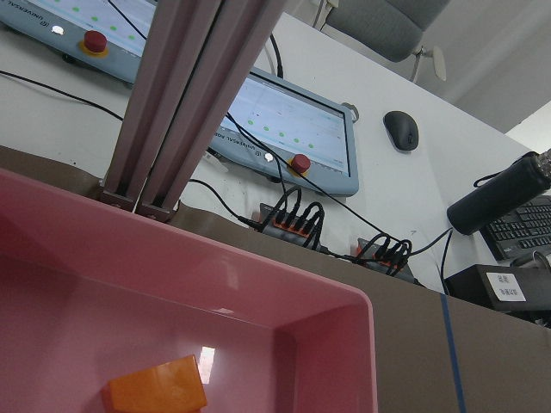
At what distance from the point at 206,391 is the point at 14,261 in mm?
183

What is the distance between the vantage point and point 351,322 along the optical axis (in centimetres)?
33.4

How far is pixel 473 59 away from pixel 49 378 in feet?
7.692

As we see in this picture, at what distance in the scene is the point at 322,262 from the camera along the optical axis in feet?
1.515

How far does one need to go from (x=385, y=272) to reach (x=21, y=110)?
1.774 ft

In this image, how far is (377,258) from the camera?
24.34 inches

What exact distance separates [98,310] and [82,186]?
0.117 m

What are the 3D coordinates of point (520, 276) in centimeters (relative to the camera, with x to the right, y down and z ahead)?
(44.0, 12.2, 71.8)

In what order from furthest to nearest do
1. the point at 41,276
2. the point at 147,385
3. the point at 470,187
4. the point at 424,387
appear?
the point at 470,187 → the point at 424,387 → the point at 41,276 → the point at 147,385

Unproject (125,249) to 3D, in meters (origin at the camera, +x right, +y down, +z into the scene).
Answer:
(-0.110, 0.029, 0.293)

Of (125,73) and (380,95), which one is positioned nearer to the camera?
(125,73)

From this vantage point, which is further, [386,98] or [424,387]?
[386,98]

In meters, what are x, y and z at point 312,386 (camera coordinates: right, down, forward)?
(0.032, 0.154, 0.346)

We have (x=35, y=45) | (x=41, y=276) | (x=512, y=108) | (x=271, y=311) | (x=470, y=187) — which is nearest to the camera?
(x=41, y=276)

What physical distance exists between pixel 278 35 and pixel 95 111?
1.601 feet

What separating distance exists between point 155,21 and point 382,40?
5.821ft

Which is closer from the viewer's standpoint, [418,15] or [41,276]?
[41,276]

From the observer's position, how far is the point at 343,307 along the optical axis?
0.341 meters

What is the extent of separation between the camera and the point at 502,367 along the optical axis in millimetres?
514

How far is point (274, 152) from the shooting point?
62.0 cm

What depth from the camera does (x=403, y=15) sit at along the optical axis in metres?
1.738

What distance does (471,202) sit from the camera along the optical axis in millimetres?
801

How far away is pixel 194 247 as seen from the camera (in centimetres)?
28.8
